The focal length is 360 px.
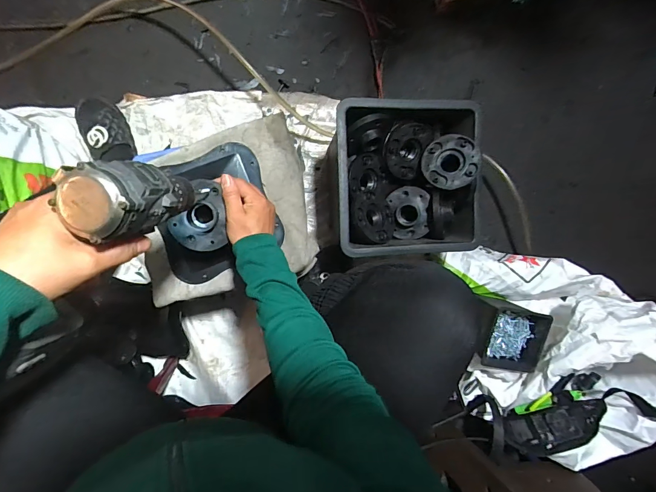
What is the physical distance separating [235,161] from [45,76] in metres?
0.523

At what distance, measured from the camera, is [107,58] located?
0.737 m

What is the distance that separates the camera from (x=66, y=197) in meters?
0.250

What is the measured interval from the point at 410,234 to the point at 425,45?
53.6 cm

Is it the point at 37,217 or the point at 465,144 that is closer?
the point at 37,217

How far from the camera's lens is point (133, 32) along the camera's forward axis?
0.743m

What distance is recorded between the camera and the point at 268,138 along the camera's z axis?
0.561m

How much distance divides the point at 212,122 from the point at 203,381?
0.574 metres

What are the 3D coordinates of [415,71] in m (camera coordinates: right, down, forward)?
(0.206, -0.413, 0.848)

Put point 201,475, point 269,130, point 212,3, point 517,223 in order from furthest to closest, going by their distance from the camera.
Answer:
point 517,223, point 212,3, point 269,130, point 201,475

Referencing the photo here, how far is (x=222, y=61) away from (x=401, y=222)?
20.57 inches

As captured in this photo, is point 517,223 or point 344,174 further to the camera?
point 517,223

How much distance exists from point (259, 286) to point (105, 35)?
670 mm

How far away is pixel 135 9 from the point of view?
2.434 feet

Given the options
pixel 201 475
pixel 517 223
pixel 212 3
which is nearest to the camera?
pixel 201 475

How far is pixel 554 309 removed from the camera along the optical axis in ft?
2.798

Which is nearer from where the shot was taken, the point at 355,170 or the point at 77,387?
the point at 77,387

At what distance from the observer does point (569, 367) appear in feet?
2.279

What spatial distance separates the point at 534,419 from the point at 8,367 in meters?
0.869

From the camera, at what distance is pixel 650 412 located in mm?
761

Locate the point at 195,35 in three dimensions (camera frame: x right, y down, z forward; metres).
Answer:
(-0.283, -0.451, 0.766)

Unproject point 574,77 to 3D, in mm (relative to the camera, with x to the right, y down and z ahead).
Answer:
(672, -462, 977)

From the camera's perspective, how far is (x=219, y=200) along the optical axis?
489mm
